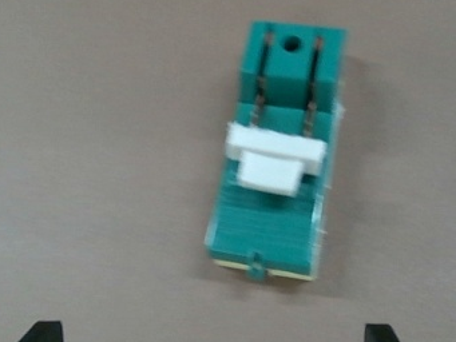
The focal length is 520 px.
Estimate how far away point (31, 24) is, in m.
0.305
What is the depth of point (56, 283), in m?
0.237
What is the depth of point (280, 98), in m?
0.223
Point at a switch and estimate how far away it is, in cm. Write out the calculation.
Pixel: (274, 166)
Edge pixels: (257, 280), (298, 24)
Apparent span = √((298 - 257)² + (280 - 24)²) = 259 px
True span ≈ 11.0 cm
Depth = focal length · true span / apparent span = 520 · 11.0 / 259 = 22.1 cm
